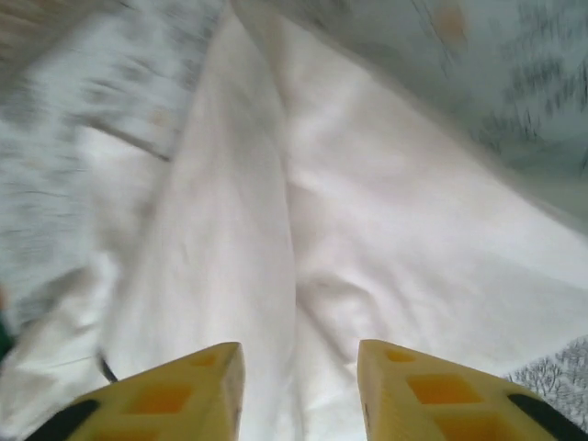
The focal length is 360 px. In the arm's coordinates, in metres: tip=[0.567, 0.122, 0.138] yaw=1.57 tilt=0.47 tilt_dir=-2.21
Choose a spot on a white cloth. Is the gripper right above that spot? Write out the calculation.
White cloth: pixel (327, 220)
Spot straight below the gripper: (376, 250)
Offset right in the image ≈ -0.028 m
Offset up in the image ≈ 0.017 m
Image right, in the arm's axes = (cos(yaw), sin(yaw)) = (cos(1.57), sin(1.57)) = (0.001, 1.000)
Image up, in the arm's axes = (-sin(yaw), cos(yaw)) = (-1.000, 0.001)
Move = offset right × image right + offset up × image up = -0.028 × (0.001, 1.000) + 0.017 × (-1.000, 0.001) = (-0.017, -0.028) m
Target = tip + move = (0.567, 0.122) + (-0.017, -0.028) = (0.550, 0.094) m
Length of the move = √((-0.017)² + (-0.028)²) = 0.033 m
Lined up (within 0.02 m)? 0.033 ≥ 0.02, so no
